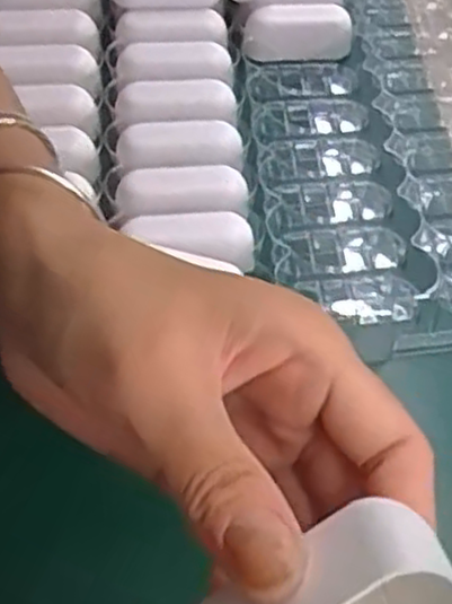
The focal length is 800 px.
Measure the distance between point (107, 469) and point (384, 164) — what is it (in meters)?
0.218

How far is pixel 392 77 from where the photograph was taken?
0.460 m

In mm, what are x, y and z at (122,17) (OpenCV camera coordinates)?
(-60, -164, 456)

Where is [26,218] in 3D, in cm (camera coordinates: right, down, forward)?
(-5.6, -2.4, 23.0)

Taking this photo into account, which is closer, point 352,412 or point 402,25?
point 352,412

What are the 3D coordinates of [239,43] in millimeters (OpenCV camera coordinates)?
(8, -150, 452)

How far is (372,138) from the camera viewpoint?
439mm

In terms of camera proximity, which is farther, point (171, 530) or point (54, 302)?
point (171, 530)

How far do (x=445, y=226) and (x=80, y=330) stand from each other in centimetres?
25.7

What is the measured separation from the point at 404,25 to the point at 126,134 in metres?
0.207

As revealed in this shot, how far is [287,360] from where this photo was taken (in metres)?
0.205

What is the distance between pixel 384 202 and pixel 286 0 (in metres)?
0.143

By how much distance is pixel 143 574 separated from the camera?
319mm

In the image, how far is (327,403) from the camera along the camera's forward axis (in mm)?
209

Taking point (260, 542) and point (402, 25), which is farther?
point (402, 25)

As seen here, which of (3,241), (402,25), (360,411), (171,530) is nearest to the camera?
(360,411)

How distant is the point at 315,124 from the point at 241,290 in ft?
0.837

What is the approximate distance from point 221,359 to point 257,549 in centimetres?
4.9

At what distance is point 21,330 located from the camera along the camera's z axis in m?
0.227

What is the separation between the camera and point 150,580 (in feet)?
1.041

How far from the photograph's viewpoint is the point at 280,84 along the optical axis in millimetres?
453

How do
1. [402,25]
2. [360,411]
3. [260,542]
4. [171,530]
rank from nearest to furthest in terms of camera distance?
[260,542], [360,411], [171,530], [402,25]

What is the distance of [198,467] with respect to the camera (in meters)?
0.186
